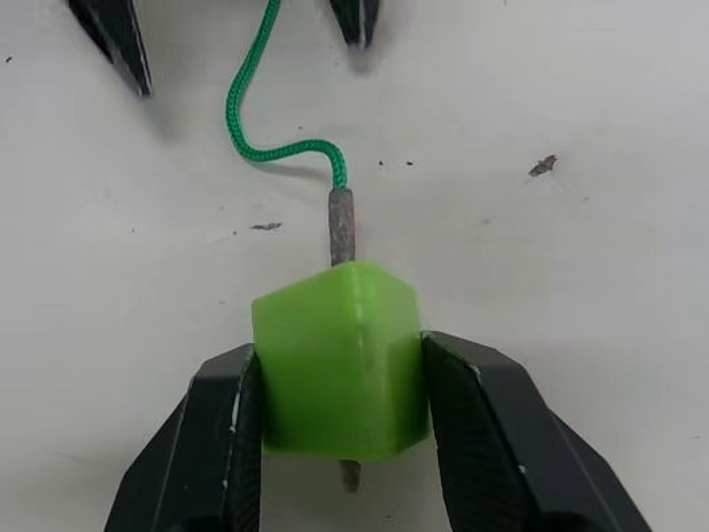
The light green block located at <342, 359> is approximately 1.1 inches in width.
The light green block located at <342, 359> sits 3.2 inches from the camera.
